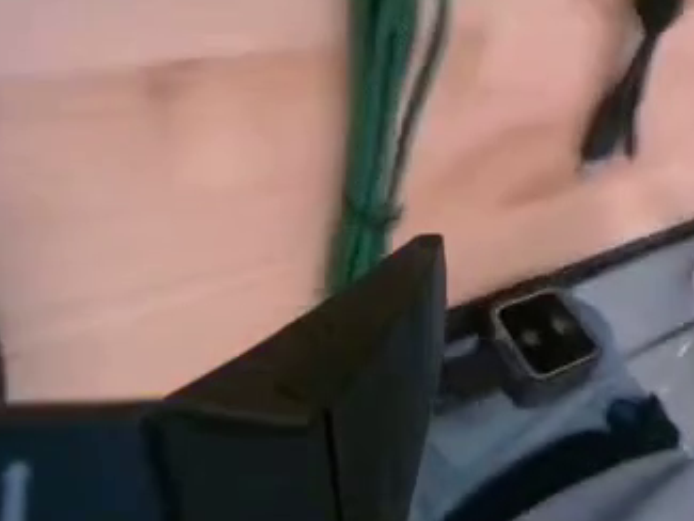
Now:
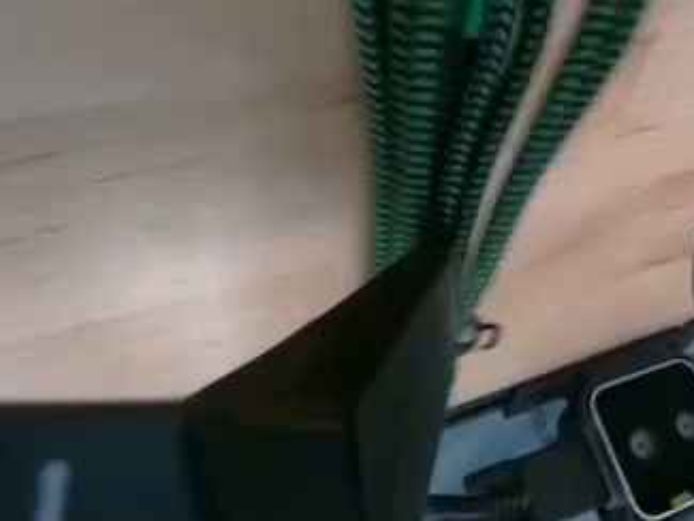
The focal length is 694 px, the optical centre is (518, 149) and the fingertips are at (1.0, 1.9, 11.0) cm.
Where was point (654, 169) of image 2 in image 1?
[497, 122]
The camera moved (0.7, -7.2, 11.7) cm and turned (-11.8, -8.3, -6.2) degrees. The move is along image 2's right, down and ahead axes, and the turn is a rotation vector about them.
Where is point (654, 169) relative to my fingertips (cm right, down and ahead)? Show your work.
Match in image 1: (497, 122)
Lens distortion: small
Without the rotation = (497, 122) rotated by (11.8, 8.3, 6.2) degrees = (610, -22)
Parallax in y = -22 - 169 = -191 px
Pixels from centre = -22 - 149 = -171 px
Depth = (focal length × move down - pixels from centre × move ahead) / parallax = (694 × (-7.2) - (-171) × 11.7) / (-191) = (-4996.8 - (-2000.7)) / (-191) = -2996.1 / (-191) = 15.7 cm
Right of the camera = (x - centre x) × depth / focal length = (654 - 518) × 15.7 / 694 = 3.1 cm
Down from the camera = (y - centre y) × depth / focal length = (169 - 149) × 15.7 / 694 = 0.5 cm
Offset = (right, down, depth) - fingertips = (3.1, 0.5, 15.7) - (1.0, 1.9, 11.0) = (2.1, -1.4, 4.7) cm
Between the fingers? no
